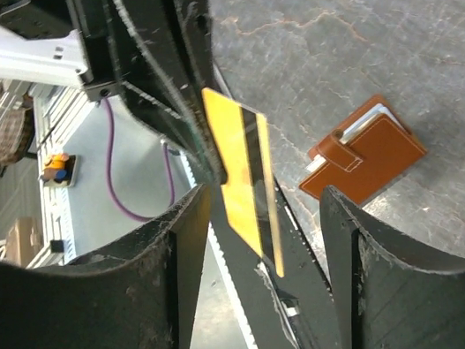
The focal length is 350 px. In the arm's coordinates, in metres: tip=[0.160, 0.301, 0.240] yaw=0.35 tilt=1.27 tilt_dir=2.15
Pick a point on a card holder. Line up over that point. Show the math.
Card holder: at (369, 150)
Spot straight below the gripper: (263, 191)
Gap right in the image ≈ -0.014 m, after correcting for the viewing angle (in raw pixels, the point is right of the landing spot)
Gap up in the image ≈ 0.068 m
Image right, in the arm's axes = (cos(yaw), sin(yaw)) = (cos(0.35), sin(0.35)) = (0.939, 0.343)
Image up, in the arm's axes = (-sin(yaw), cos(yaw)) = (-0.343, 0.939)
Move = gap right × image right + gap up × image up = -0.014 × (0.939, 0.343) + 0.068 × (-0.343, 0.939) = (-0.036, 0.059) m
New position = tip + move = (0.160, 0.301) + (-0.036, 0.059) = (0.124, 0.360) m
Length of the move = √((-0.036)² + 0.059²) = 0.069 m
Lined up already (within 0.02 m)? 0.069 ≥ 0.02, so no
